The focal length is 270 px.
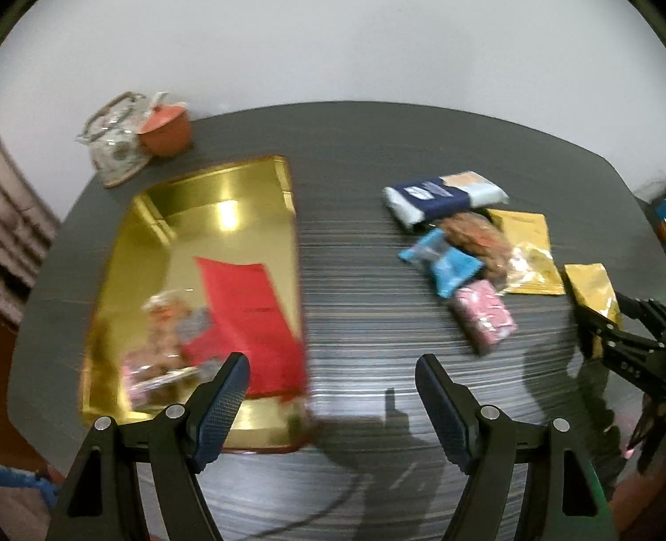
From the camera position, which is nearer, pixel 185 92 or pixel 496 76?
pixel 496 76

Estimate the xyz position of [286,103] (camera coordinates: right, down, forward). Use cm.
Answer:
(-8.1, -29.8, 41.4)

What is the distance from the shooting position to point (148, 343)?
15.9cm

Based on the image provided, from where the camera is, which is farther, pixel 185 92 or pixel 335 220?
pixel 185 92

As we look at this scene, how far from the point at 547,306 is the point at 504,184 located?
171 mm

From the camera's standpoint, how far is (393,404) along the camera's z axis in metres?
0.17

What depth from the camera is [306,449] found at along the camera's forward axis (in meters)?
0.15

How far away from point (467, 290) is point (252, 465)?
0.20 metres

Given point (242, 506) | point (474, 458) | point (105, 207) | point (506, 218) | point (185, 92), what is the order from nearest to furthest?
1. point (474, 458)
2. point (242, 506)
3. point (506, 218)
4. point (105, 207)
5. point (185, 92)

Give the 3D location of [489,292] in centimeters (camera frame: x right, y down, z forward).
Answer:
(11.6, 1.5, 17.9)

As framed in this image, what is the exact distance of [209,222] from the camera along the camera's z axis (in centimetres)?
25.8

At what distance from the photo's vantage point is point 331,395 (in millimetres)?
172

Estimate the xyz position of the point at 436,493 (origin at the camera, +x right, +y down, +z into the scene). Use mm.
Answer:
(71, 148, 128)

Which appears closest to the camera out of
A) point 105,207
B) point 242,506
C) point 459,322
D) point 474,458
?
point 474,458

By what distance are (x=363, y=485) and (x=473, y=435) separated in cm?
12.1

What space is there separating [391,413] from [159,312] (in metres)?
0.19

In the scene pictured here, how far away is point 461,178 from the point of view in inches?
10.16

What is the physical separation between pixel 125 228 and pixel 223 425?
0.24 m

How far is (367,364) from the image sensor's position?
0.598 ft

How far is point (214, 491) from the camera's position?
13.1cm

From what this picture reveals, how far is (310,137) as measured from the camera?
0.34 m

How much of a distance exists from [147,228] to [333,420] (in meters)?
0.27

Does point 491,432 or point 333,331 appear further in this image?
point 333,331
